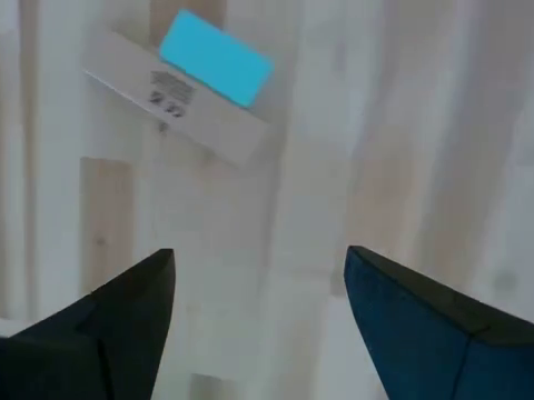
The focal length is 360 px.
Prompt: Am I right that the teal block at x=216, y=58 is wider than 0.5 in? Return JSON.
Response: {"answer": true}

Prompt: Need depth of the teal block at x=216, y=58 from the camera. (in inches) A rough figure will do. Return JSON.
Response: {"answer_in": 8}

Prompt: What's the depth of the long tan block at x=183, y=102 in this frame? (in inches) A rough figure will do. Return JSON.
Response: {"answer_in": 8}

